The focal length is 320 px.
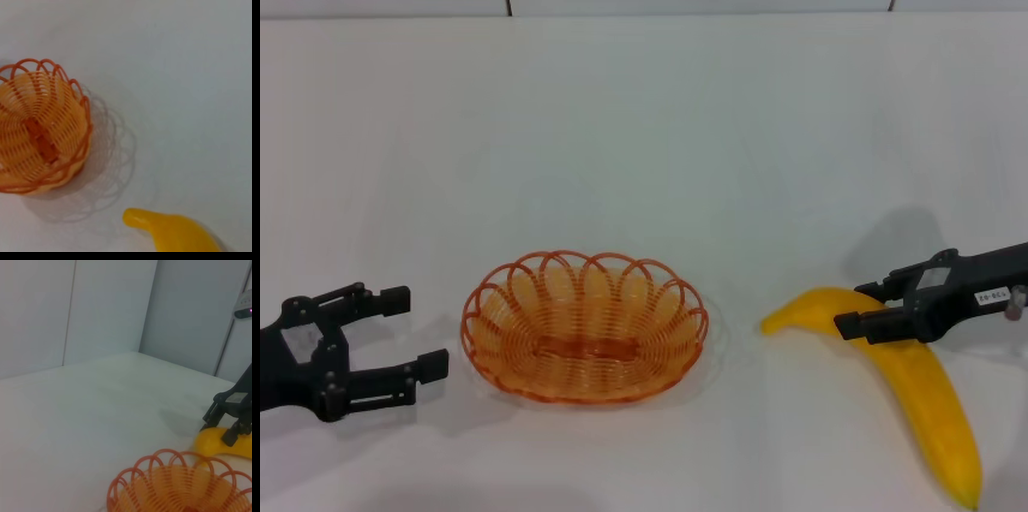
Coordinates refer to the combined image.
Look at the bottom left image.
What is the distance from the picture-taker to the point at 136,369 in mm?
855

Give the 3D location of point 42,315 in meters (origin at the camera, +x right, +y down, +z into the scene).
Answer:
(-0.166, -0.140, 0.637)

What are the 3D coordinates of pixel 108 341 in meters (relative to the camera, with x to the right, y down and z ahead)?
(-0.049, -0.123, 0.895)

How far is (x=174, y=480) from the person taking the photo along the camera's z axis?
1.126 ft

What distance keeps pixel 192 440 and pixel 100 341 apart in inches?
16.95

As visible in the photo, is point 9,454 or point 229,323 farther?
point 229,323

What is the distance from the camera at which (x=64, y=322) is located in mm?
705

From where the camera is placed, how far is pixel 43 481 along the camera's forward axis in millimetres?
354

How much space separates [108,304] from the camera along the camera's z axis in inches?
32.85

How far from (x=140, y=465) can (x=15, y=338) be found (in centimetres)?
34.1

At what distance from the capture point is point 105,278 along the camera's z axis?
789 millimetres

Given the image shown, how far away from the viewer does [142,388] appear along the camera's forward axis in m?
0.717

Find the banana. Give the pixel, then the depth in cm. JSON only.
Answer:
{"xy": [249, 447], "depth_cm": 49.1}

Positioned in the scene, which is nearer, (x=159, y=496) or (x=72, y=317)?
(x=159, y=496)

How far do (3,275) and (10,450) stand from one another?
0.980 ft

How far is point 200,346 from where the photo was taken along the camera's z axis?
1.000 meters

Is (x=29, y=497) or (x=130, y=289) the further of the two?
(x=130, y=289)

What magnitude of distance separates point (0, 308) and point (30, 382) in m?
0.145
